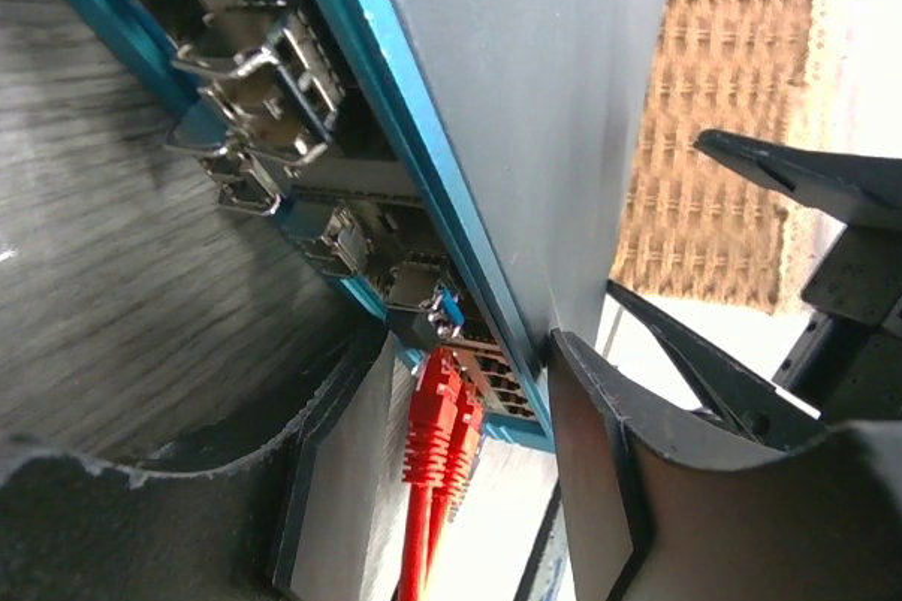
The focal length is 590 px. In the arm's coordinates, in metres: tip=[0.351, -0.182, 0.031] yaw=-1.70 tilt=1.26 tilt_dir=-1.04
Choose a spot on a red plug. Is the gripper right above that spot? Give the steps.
Red plug: pixel (465, 437)
Where the gripper would land: (465, 339)
Error right in the image ≈ 0.010 m
Error up in the image ≈ -0.034 m
Image right, in the arm's axes = (cos(yaw), sin(yaw)) = (cos(-1.70), sin(-1.70)) = (-0.129, -0.992)
Image up, in the arm's axes = (-sin(yaw), cos(yaw)) = (0.992, -0.129)
Move = error right × image right + error up × image up = 0.010 × (-0.129, -0.992) + (-0.034) × (0.992, -0.129) = (-0.035, -0.006) m
Goal = tip + move = (0.351, -0.182) + (-0.035, -0.006) = (0.316, -0.188) m
Distance to move = √((-0.035)² + (-0.006)²) = 0.036 m
Lined up (within 0.02 m)? 0.036 ≥ 0.02, so no
